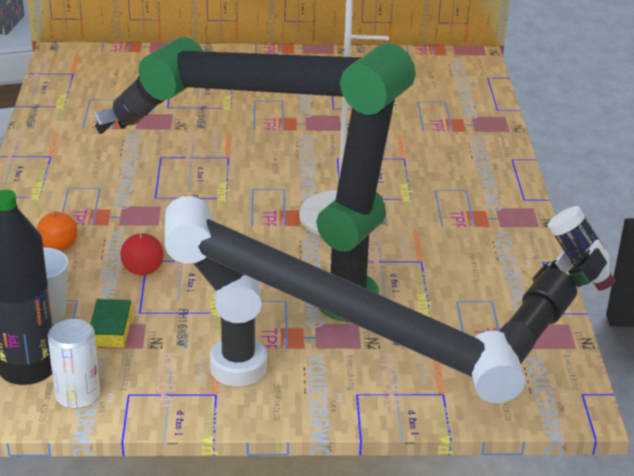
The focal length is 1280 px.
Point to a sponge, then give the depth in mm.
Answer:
[111, 322], 2000 mm

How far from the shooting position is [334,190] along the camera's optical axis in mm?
2362

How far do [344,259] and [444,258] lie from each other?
0.27m

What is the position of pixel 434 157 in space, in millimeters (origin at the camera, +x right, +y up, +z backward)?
(230, 157, -2497)

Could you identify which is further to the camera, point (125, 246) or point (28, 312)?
point (125, 246)

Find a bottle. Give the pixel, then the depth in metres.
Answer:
[22, 297], 1.831 metres

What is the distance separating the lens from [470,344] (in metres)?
1.70

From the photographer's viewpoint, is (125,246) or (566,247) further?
(125,246)

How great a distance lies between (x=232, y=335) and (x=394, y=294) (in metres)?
0.35

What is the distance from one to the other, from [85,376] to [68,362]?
0.04 meters

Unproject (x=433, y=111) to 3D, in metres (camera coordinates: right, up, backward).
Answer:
(0.242, 0.262, -2.649)

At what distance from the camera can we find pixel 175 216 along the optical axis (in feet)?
5.85

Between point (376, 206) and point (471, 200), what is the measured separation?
1.391 ft

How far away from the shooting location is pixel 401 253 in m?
2.23

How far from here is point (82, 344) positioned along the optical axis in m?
1.82

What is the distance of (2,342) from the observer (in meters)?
1.88

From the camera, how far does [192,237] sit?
1772 mm

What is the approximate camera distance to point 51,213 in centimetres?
218.9

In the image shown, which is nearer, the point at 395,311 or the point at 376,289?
the point at 395,311
